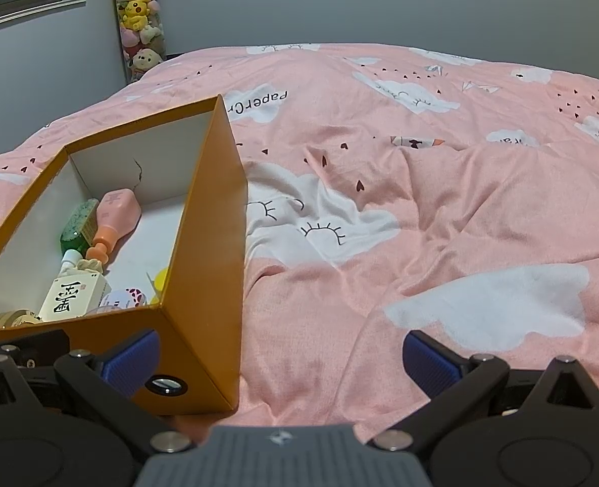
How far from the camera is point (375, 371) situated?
22.7 cm

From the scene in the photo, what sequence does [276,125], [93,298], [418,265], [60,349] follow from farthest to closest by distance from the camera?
[276,125]
[418,265]
[93,298]
[60,349]

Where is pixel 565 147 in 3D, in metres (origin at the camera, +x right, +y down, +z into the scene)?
(0.517, -0.183, 0.583)

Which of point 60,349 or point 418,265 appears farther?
point 418,265

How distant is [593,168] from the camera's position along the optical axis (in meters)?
0.520

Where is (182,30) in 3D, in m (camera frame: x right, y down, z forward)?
(-0.673, -1.249, 1.884)

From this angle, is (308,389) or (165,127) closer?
(308,389)

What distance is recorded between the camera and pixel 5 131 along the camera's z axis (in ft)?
3.719

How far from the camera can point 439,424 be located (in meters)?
0.062

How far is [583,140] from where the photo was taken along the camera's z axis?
0.627 meters

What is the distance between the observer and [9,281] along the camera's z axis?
27.4 cm

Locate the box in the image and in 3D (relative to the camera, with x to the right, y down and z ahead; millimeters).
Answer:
[213,256], at (-58, 9, 255)

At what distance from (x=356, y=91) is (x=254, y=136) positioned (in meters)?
0.216

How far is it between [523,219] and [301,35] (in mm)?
1967

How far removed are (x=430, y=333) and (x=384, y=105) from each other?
53.3 cm

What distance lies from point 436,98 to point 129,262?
71.3 centimetres

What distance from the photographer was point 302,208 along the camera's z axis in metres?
0.438

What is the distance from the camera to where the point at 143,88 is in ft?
2.978
